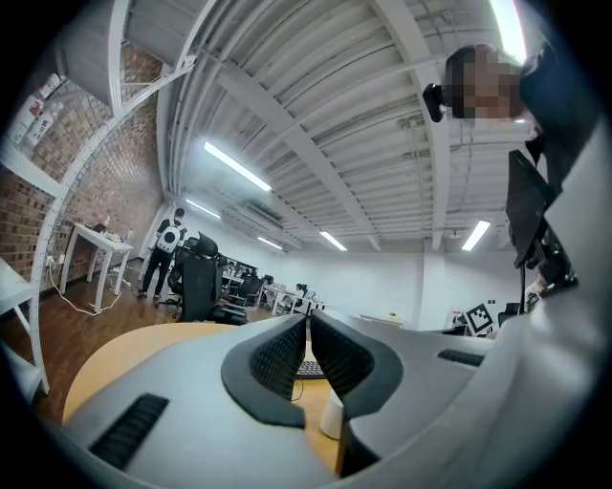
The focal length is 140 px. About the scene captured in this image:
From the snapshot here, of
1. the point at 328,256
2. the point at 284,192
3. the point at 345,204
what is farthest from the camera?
the point at 328,256

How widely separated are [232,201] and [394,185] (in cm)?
413.7

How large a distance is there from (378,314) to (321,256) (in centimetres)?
263.6

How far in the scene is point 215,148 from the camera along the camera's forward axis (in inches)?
60.85

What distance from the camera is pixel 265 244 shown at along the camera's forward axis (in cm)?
508.5

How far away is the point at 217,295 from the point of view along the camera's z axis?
1545mm

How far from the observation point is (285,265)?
217.42 inches

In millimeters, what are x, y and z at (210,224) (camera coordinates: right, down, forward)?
(-3170, -653, 4190)

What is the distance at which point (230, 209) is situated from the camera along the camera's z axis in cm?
413.8

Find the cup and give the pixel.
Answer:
(332,417)

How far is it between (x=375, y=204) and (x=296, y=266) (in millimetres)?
3640

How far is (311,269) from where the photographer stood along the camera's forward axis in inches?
204.12

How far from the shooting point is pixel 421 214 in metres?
2.59

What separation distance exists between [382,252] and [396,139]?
327.4 centimetres

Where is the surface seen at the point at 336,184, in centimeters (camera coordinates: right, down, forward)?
(48.4, -102.5, 232.8)

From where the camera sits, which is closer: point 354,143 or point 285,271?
point 354,143

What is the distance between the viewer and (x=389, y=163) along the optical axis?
1.83m

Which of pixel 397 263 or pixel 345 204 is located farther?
pixel 397 263
